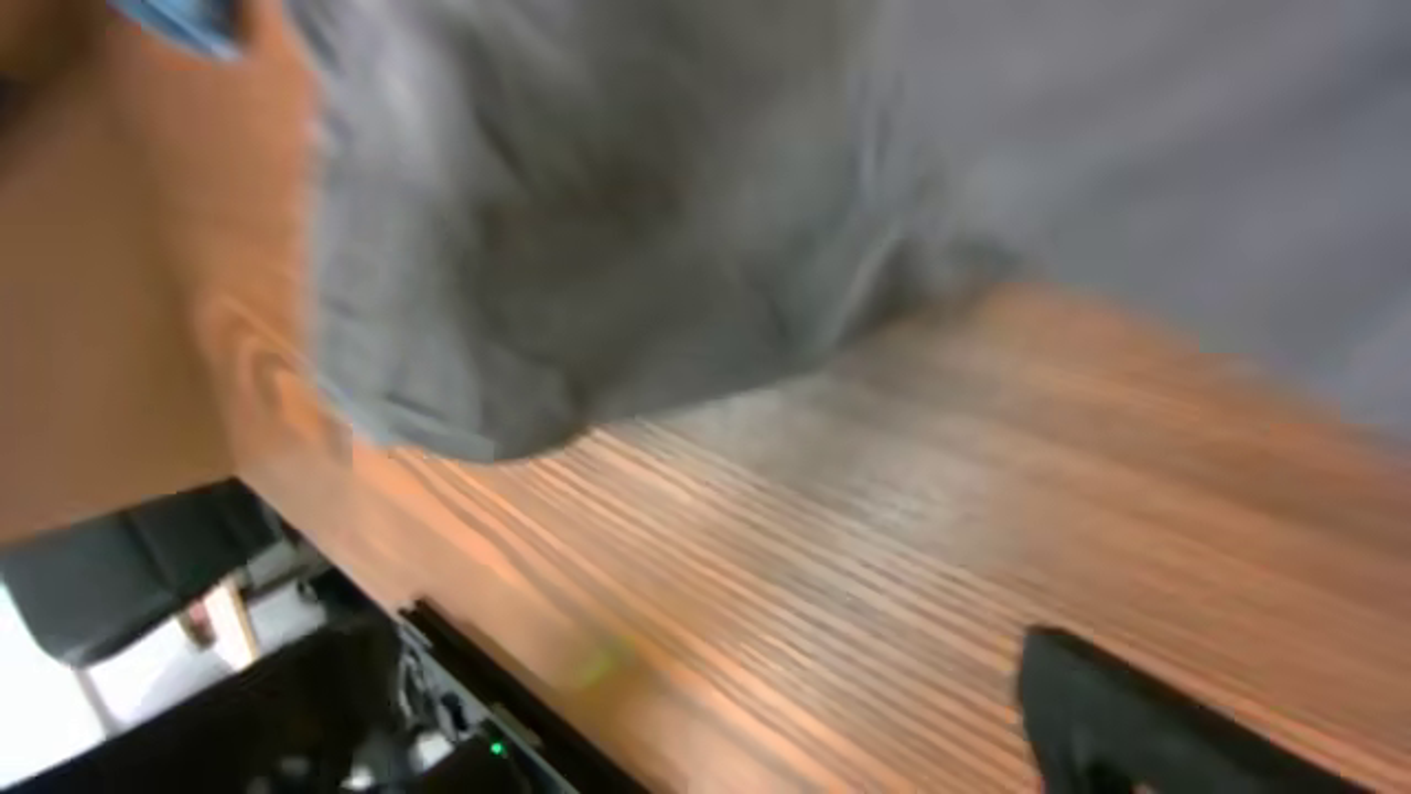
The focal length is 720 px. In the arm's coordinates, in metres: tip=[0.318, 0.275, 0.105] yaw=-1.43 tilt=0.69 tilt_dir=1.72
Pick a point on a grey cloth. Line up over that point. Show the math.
Grey cloth: pixel (653, 186)
Spot straight below the gripper: (1003, 381)
Error right in the image ≈ -0.117 m
Error up in the image ≈ 0.035 m
Image right, in the arm's axes = (cos(yaw), sin(yaw)) = (cos(-1.43), sin(-1.43)) = (0.140, -0.990)
Image up, in the arm's axes = (-sin(yaw), cos(yaw)) = (0.990, 0.140)
Move = error right * image right + error up * image up = -0.117 * (0.140, -0.990) + 0.035 * (0.990, 0.140) = (0.018, 0.121) m
Goal = tip + move = (0.318, 0.275) + (0.018, 0.121) = (0.336, 0.396) m
Distance to move = sqrt(0.018^2 + 0.121^2) = 0.122 m
Lined up already (within 0.02 m)? 0.122 >= 0.02, so no
